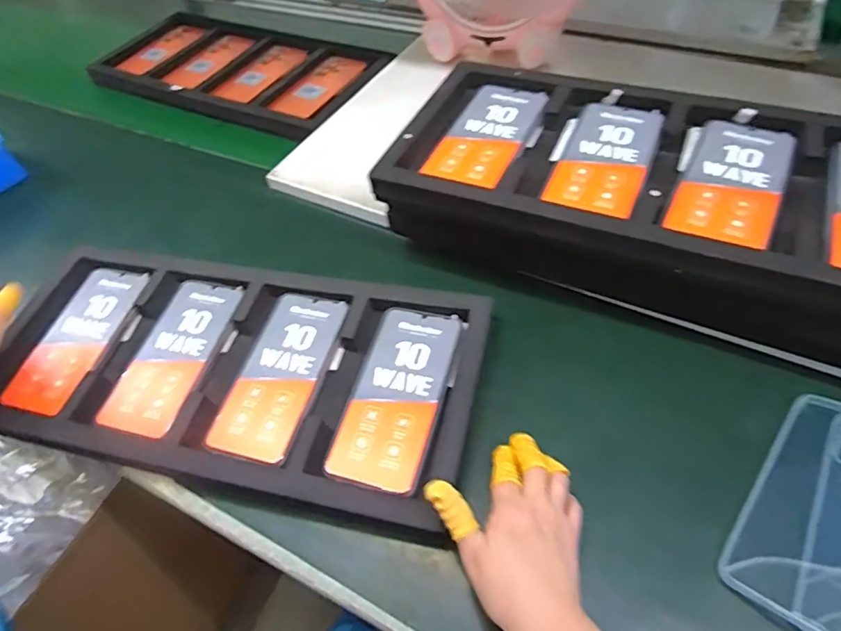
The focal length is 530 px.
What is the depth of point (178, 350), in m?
0.512
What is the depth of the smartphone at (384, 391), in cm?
46.3
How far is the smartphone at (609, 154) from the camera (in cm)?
49.4
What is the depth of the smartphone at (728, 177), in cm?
46.0
